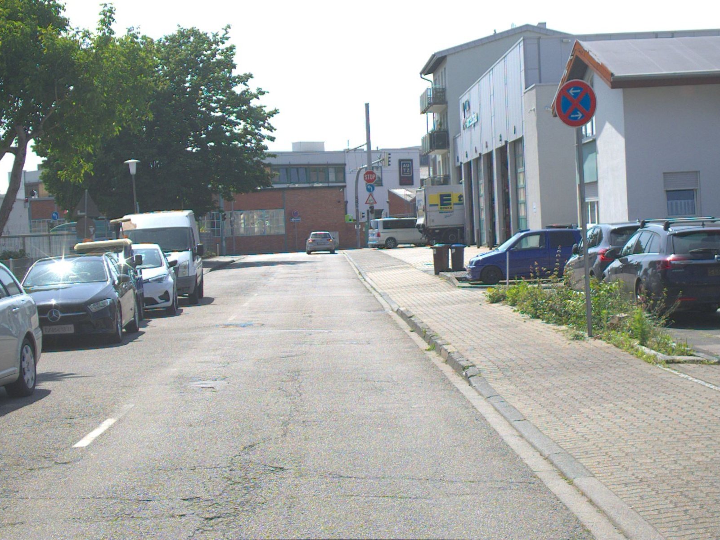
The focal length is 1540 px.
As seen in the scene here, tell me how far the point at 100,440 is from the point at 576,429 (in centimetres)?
364

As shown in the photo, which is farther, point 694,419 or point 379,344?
point 379,344

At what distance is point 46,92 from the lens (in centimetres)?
4321

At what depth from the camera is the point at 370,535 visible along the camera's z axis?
26.1 ft

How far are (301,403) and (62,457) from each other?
11.3 feet

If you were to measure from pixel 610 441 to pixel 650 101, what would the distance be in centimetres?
3238

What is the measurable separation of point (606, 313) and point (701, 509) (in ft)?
38.7

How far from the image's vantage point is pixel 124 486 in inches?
383

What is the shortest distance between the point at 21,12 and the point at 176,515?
38.0 meters

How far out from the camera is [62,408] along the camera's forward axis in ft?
47.4

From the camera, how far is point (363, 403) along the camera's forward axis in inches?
559

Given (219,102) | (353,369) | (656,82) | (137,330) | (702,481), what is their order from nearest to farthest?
(702,481) → (353,369) → (137,330) → (656,82) → (219,102)

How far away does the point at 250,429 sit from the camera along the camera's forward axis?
12171mm

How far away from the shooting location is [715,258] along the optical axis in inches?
853

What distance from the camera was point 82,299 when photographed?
23.6m

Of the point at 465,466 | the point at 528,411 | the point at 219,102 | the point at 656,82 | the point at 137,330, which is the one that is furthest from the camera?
the point at 219,102

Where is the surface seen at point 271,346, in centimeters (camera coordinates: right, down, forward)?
(-123, 105, 2146)

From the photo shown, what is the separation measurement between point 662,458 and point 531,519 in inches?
79.7

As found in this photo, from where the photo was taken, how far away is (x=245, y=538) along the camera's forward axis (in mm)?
8024

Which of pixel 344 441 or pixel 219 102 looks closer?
pixel 344 441

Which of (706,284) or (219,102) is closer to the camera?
(706,284)

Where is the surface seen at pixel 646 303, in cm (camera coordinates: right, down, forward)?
(370, 44, 1989)

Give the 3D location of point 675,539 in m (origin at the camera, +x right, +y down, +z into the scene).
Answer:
(1.57, 1.33, 7.69)
